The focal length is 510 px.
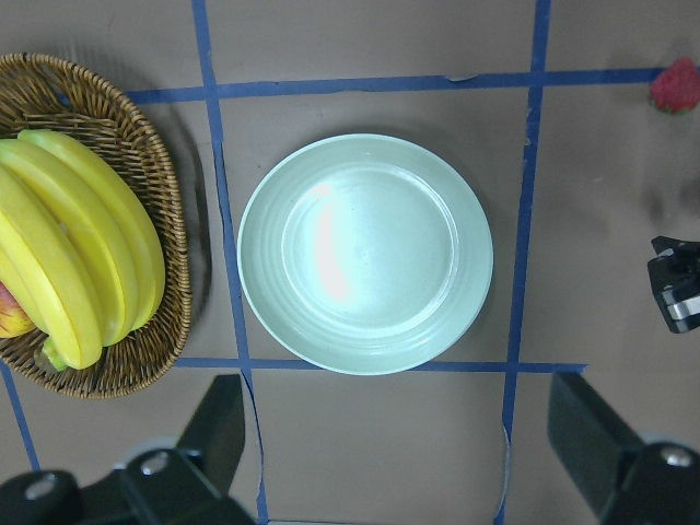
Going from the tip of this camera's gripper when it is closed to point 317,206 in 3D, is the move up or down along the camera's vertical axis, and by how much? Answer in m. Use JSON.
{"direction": "up", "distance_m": 0.081}

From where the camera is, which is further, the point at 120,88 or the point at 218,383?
the point at 120,88

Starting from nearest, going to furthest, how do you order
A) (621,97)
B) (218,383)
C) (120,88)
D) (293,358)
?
(218,383), (621,97), (120,88), (293,358)

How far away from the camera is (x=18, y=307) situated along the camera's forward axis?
0.374m

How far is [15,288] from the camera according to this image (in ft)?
1.100

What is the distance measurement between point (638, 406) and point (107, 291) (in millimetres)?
443

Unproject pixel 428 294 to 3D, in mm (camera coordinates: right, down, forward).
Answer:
(56, 28, 414)

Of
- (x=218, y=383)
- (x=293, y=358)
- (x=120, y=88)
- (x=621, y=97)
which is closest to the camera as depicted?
(x=218, y=383)

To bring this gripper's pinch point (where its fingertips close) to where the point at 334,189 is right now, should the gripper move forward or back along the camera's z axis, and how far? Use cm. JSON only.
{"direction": "forward", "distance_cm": 23.2}

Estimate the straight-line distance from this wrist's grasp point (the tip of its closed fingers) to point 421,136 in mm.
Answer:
260

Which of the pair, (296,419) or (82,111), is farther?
(296,419)

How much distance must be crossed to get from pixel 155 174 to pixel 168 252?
62mm

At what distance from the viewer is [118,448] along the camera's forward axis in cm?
51.4

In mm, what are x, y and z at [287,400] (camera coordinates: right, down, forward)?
(-66, 130, 475)

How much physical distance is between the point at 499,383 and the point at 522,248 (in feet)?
0.414

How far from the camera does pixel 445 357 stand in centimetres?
44.6

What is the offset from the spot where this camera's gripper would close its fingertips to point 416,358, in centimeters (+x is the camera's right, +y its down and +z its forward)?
(3.6, 4.2, 26.3)

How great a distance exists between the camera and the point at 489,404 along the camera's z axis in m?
0.459

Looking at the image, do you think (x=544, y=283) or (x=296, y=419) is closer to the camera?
(x=544, y=283)

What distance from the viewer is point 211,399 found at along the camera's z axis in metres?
0.126

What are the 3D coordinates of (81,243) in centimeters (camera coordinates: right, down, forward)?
(-18.6, -1.2, 34.3)

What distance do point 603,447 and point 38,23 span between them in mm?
447

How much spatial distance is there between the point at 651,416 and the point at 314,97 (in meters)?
0.395

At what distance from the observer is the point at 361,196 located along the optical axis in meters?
0.392

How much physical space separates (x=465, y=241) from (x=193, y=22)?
10.04 inches

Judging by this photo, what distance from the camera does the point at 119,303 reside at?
36.6 centimetres

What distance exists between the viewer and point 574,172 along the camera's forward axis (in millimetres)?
381
